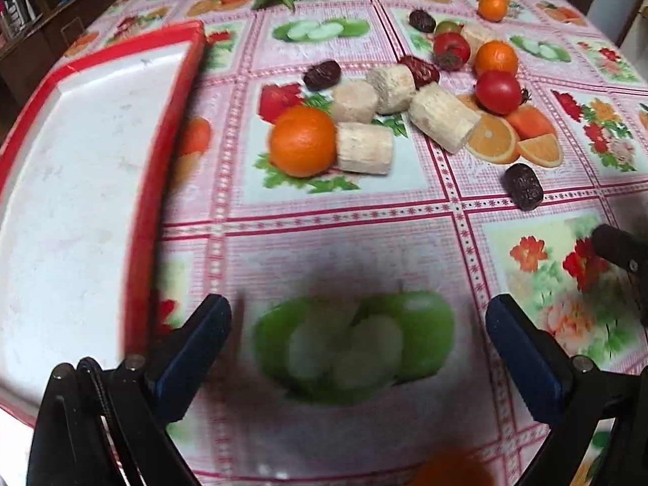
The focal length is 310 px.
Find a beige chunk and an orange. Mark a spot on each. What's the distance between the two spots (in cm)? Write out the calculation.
Beige chunk: pixel (440, 116), depth ~ 15.8 cm
Orange: pixel (301, 143), depth ~ 13.7 cm
Gap in the image plane ~ 7.3 cm
Depth gap = 15.8 - 13.7 = 2.1 cm
Straight-line distance = sqrt(gap in the image plane**2 + depth gap**2) = sqrt(7.3**2 + 2.1**2) = 7.6 cm
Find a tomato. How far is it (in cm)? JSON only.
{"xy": [499, 92], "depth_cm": 17.8}
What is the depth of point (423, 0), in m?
0.293
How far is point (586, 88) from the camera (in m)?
0.233
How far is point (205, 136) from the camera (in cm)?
17.0
